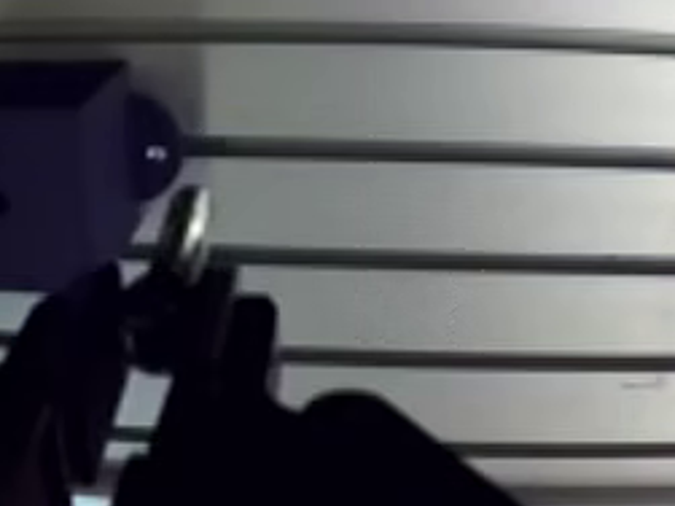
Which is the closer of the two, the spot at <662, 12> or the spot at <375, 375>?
When the spot at <662, 12> and the spot at <375, 375> are compared by distance to the camera, the closer is the spot at <662, 12>.

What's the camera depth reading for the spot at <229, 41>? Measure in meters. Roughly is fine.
From where the picture was taken, the spot at <229, 41> is about 0.42 m away.

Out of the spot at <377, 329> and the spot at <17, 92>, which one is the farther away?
Looking at the spot at <377, 329> and the spot at <17, 92>, the one further back is the spot at <377, 329>.

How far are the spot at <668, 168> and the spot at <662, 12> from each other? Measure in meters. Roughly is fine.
The distance separating the spot at <668, 168> and the spot at <662, 12> is roughly 0.07 m.

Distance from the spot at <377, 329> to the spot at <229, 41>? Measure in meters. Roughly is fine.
The actual distance between the spot at <229, 41> and the spot at <377, 329> is close to 0.14 m.

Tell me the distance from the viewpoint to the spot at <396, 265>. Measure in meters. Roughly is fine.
The depth of the spot at <396, 265> is 0.45 m.

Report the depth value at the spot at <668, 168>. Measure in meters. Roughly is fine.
The spot at <668, 168> is at a depth of 0.43 m.

